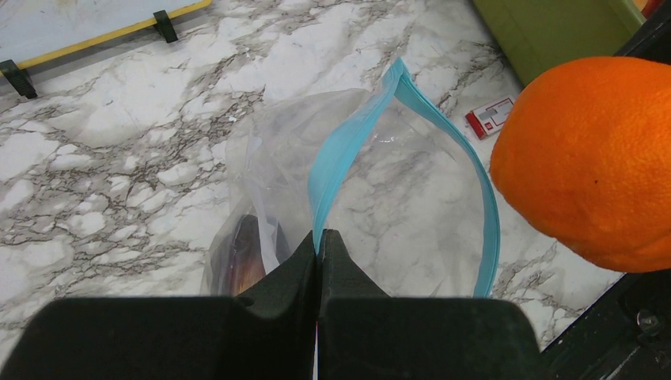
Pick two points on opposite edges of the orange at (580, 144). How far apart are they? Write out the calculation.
Physical span ≈ 5.9 cm
Edges: (580, 58), (580, 255)
Span in pixels = 255 - 58 = 197 px
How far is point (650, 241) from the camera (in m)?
0.088
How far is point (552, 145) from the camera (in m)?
0.099
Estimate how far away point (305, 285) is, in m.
0.089
